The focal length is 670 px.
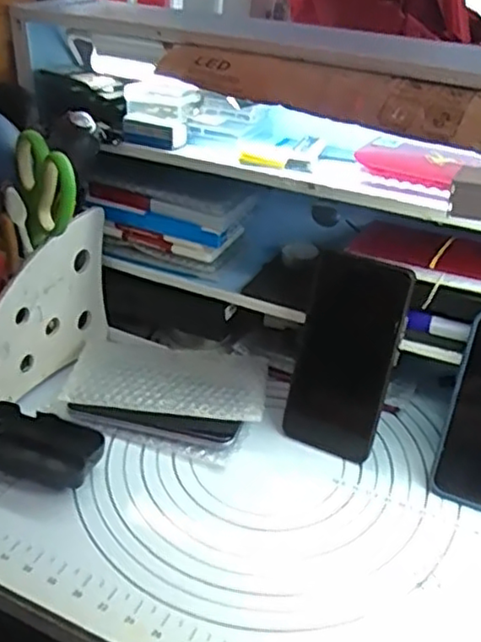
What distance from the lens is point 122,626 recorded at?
42.2 cm

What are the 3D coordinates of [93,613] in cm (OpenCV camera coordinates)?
(-9.2, 18.3, 42.8)

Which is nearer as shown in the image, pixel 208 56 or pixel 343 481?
pixel 208 56

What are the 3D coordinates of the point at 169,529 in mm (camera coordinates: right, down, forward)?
(-52, 152, 497)

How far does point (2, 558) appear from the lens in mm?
458

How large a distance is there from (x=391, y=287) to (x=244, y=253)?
0.588ft

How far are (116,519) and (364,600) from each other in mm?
183

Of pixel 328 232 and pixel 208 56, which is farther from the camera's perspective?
pixel 328 232

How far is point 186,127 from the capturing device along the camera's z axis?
560 mm

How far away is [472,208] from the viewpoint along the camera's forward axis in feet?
1.130

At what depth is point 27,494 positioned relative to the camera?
0.508 m

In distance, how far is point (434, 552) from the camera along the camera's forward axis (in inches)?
18.77

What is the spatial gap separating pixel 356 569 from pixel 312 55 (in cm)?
35.8

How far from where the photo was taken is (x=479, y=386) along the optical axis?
0.795 metres

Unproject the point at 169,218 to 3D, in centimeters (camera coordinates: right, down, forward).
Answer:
(-6.5, -9.4, 61.4)

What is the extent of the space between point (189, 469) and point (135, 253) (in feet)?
0.683

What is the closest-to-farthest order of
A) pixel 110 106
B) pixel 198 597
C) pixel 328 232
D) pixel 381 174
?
pixel 198 597 < pixel 381 174 < pixel 110 106 < pixel 328 232

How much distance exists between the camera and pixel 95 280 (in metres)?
0.625

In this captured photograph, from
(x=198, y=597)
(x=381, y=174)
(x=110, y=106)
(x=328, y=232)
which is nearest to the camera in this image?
(x=198, y=597)

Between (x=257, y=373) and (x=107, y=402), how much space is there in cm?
13.8

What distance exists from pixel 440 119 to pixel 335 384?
0.743 ft

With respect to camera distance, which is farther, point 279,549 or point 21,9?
point 21,9

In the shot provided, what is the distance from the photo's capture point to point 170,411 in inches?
22.06
